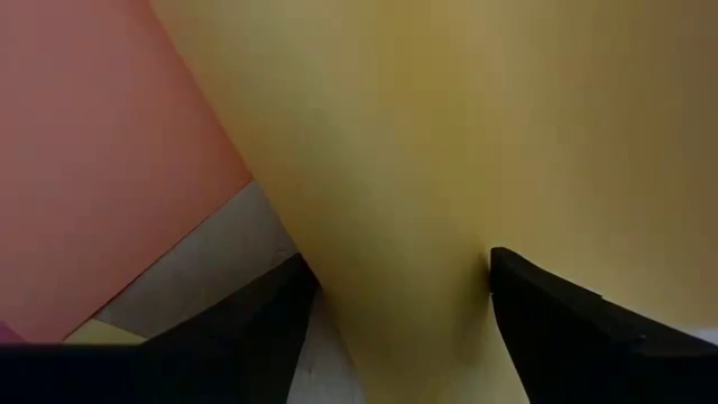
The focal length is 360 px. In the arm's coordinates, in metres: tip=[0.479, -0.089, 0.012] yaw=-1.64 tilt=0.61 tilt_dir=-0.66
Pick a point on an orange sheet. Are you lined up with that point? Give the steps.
Orange sheet: at (123, 167)
Spot straight below the gripper: (395, 265)
Offset right in the image ≈ -0.074 m
Offset up in the image ≈ 0.025 m
Image right, in the arm's axes = (cos(yaw), sin(yaw)) = (cos(-1.64), sin(-1.64)) = (-0.069, -0.998)
Image up, in the arm's axes = (-sin(yaw), cos(yaw)) = (0.998, -0.069)
Move = offset right * image right + offset up * image up = -0.074 * (-0.069, -0.998) + 0.025 * (0.998, -0.069) = (0.030, 0.072) m
Target = tip + move = (0.479, -0.089) + (0.030, 0.072) = (0.509, -0.017) m
Length of the move = sqrt(0.030^2 + 0.072^2) = 0.078 m
Lined up (within 0.02 m)? 0.078 >= 0.02, so no
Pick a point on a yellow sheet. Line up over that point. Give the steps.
Yellow sheet: at (452, 127)
Spot straight below the gripper: (395, 265)
Offset right in the image ≈ 0.012 m
Offset up in the image ≈ 0.041 m
Image right, in the arm's axes = (cos(yaw), sin(yaw)) = (cos(-1.64), sin(-1.64)) = (-0.069, -0.998)
Image up, in the arm's axes = (-sin(yaw), cos(yaw)) = (0.998, -0.069)
Move = offset right * image right + offset up * image up = 0.012 * (-0.069, -0.998) + 0.041 * (0.998, -0.069) = (0.040, -0.015) m
Target = tip + move = (0.479, -0.089) + (0.040, -0.015) = (0.519, -0.104) m
Length of the move = sqrt(0.040^2 + (-0.015)^2) = 0.043 m
Lined up to begin with (within 0.02 m)? 0.043 >= 0.02, so no
